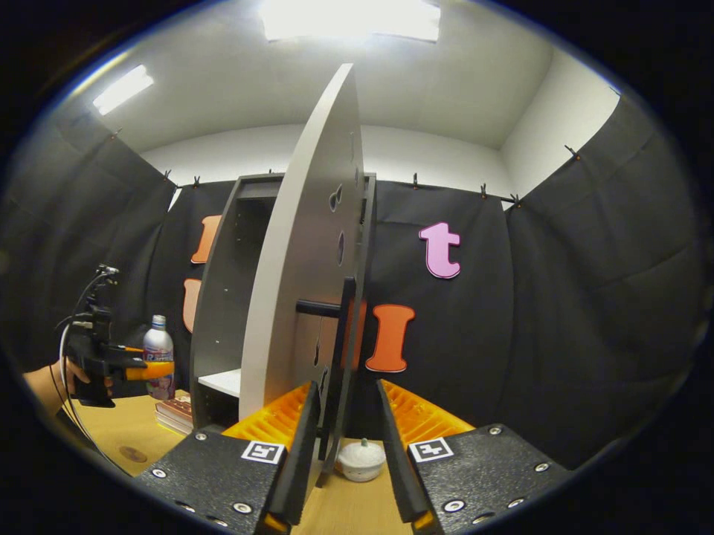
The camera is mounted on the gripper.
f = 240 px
[INFO] the point at (210, 243) compared to the point at (413, 122), nearer: The point at (210, 243).
[INFO] the point at (179, 359) distance from viewpoint: 34 in.
[INFO] farther one between the point at (492, 319) and the point at (455, 112): The point at (455, 112).
[INFO] distance camera to the point at (393, 198): 42 in.
[INFO] estimated depth of the point at (191, 278): 40 in.
[INFO] the point at (413, 122) / the point at (179, 359) distance: 122 in.
[INFO] d(the point at (393, 198), the point at (455, 112)): 75 in.
